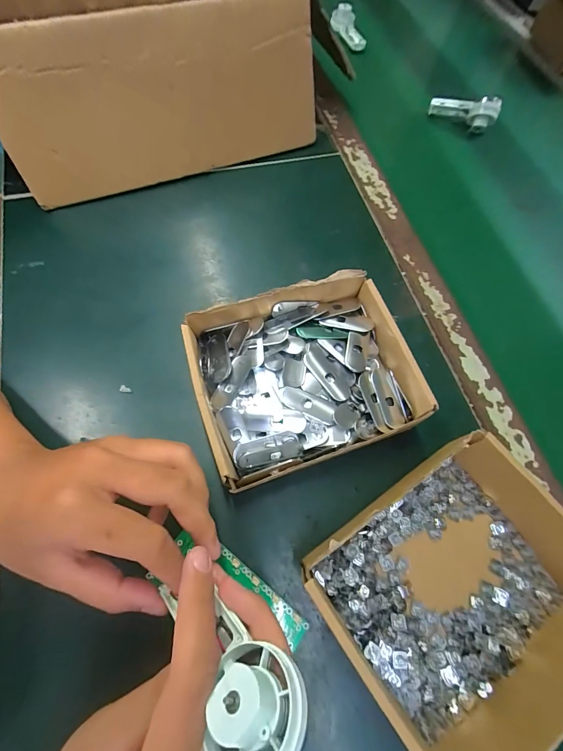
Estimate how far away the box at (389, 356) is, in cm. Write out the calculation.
Endpoints: (199, 412), (403, 336)
True size ≈ 18.3 cm
Size in the image = √((403 − 199)² + (412 − 336)²) = 218 px
Focal length ≈ 330 px
Distance = focal length × true size / size in the image = 330 × 18.3 / 218 = 27.7 cm
